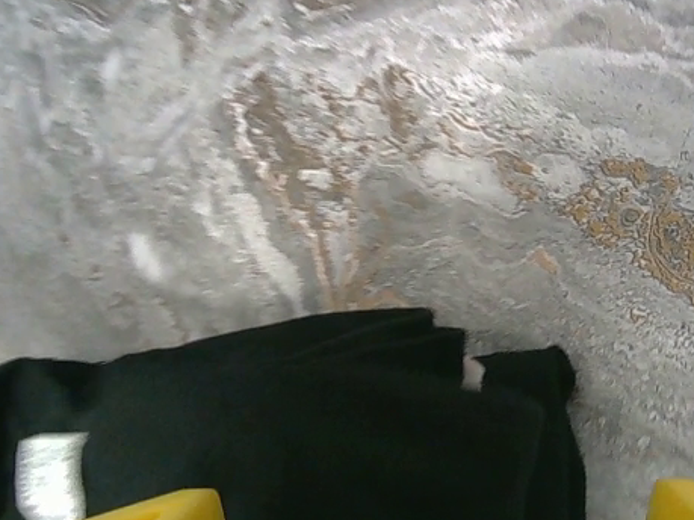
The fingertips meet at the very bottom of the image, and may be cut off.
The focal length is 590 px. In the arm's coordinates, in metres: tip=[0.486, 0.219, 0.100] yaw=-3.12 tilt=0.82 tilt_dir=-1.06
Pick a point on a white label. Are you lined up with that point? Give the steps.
White label: pixel (55, 504)
Where the gripper would land if lowered straight down: (550, 484)
Gap right in the picture ≈ -0.127 m
Gap up in the picture ≈ -0.004 m
Picture right, in the arm's axes = (cos(yaw), sin(yaw)) = (cos(-3.12), sin(-3.12)) = (-1.000, -0.022)
Picture up, in the arm's axes = (-sin(yaw), cos(yaw)) = (0.022, -1.000)
Move = gap right × picture right + gap up × picture up = -0.127 × (-1.000, -0.022) + (-0.004) × (0.022, -1.000) = (0.127, 0.007) m
Goal = tip + move = (0.486, 0.219) + (0.127, 0.007) = (0.613, 0.226) m
Distance to move = √(0.127² + 0.007²) = 0.127 m
Lined up (within 0.02 m)? 0.127 ≥ 0.02, so no
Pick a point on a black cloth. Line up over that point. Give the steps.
Black cloth: pixel (404, 507)
Where the gripper would land if lowered straight down: (550, 484)
Gap right in the picture ≈ -0.023 m
Gap up in the picture ≈ -0.004 m
Picture right, in the arm's axes = (cos(yaw), sin(yaw)) = (cos(-3.12), sin(-3.12)) = (-1.000, -0.022)
Picture up, in the arm's axes = (-sin(yaw), cos(yaw)) = (0.022, -1.000)
Move = gap right × picture right + gap up × picture up = -0.023 × (-1.000, -0.022) + (-0.004) × (0.022, -1.000) = (0.023, 0.005) m
Goal = tip + move = (0.486, 0.219) + (0.023, 0.005) = (0.509, 0.224) m
Distance to move = √(0.023² + 0.005²) = 0.024 m
Lined up to begin with (within 0.02 m)? 0.024 ≥ 0.02, so no
